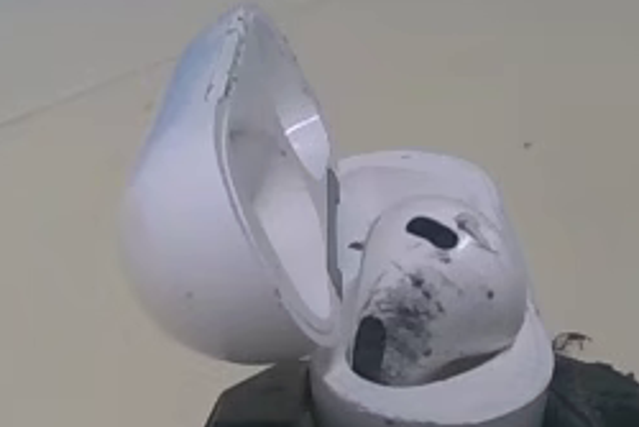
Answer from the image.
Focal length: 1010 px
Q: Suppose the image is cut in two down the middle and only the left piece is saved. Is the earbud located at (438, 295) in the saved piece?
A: no
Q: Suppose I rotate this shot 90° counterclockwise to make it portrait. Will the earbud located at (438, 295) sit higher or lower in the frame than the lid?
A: higher
